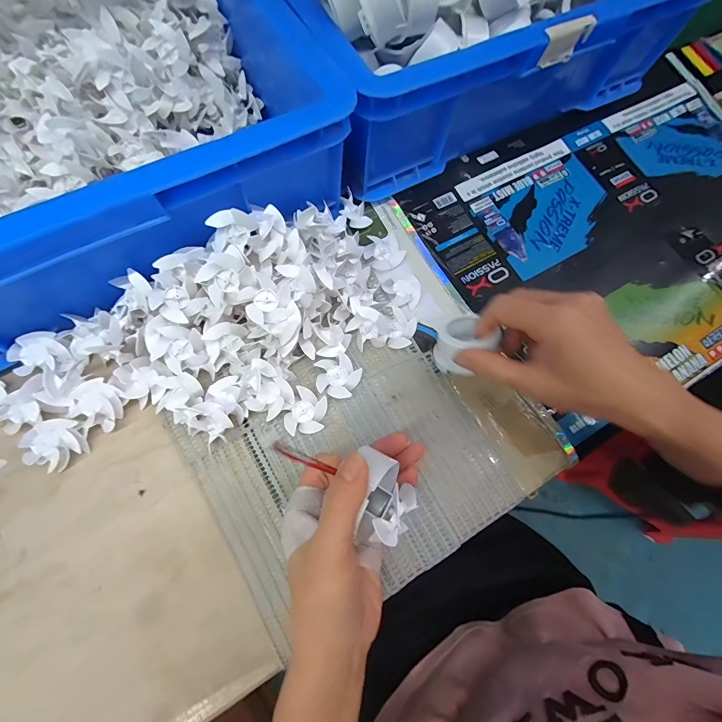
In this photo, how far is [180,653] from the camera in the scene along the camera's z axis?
245mm

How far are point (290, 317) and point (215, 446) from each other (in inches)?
4.82

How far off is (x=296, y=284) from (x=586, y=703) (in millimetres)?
340

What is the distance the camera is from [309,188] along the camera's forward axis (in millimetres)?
331

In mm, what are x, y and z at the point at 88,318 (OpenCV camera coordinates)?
(-235, -37, 304)

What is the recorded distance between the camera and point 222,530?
27.3 cm

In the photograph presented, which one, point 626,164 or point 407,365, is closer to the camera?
point 407,365

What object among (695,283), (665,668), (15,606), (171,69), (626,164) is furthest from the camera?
(626,164)

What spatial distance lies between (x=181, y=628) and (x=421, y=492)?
19.9cm

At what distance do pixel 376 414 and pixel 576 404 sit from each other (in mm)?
149

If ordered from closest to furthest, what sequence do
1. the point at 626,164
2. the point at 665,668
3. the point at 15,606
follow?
the point at 665,668
the point at 15,606
the point at 626,164

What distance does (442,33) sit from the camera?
0.29 meters

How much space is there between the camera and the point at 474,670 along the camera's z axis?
32.1 centimetres

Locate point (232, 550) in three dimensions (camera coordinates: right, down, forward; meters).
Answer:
(-0.098, 0.144, 0.268)

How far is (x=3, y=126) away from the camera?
11.62 inches

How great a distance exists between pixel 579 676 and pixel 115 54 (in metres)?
0.59

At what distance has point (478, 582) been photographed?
0.44 meters

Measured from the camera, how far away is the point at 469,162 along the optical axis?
0.39m

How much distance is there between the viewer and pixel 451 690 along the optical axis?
1.040 feet

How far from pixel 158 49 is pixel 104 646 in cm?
47.9

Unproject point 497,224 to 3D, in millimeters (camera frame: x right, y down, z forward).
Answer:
(145, -145, 374)
